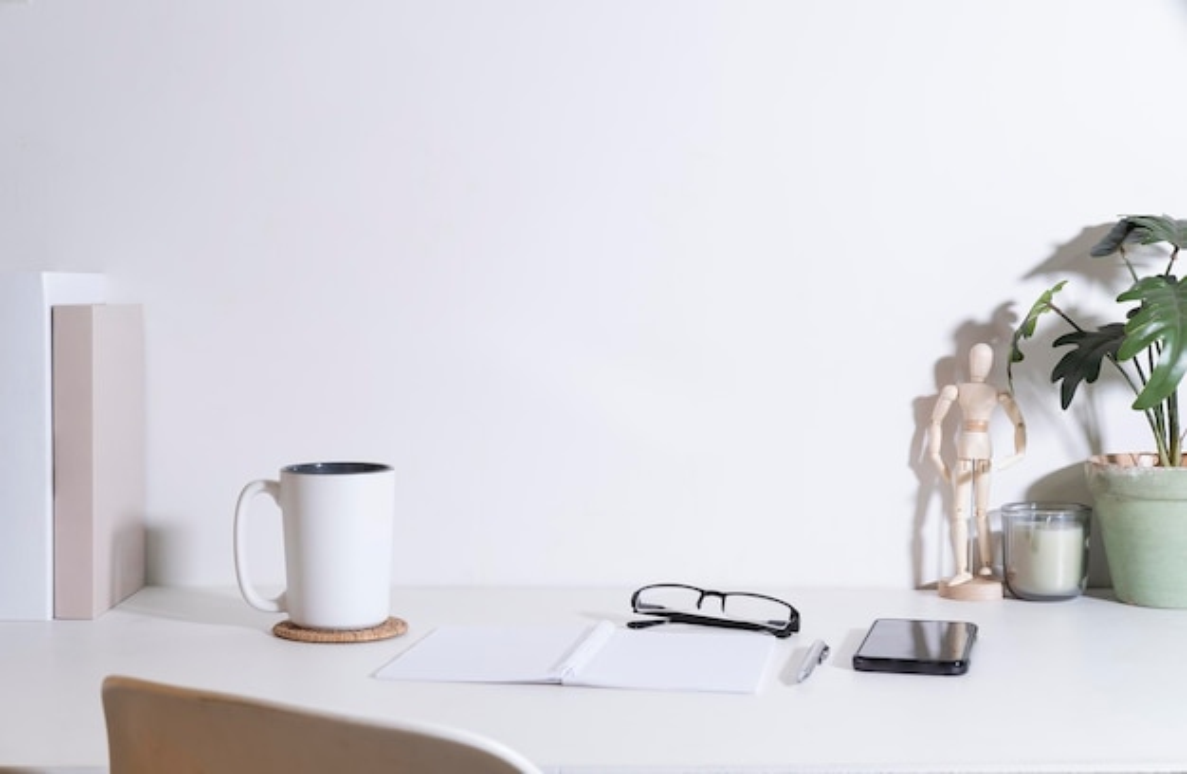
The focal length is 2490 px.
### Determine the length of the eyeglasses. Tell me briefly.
Around 13 centimetres long.

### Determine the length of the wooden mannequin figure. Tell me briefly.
Around 21 centimetres long.

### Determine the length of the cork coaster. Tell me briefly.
Around 10 centimetres long.

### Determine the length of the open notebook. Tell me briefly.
Around 27 centimetres long.

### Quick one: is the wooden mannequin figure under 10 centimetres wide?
yes

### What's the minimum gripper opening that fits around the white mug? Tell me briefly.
My estimate is 12 centimetres.

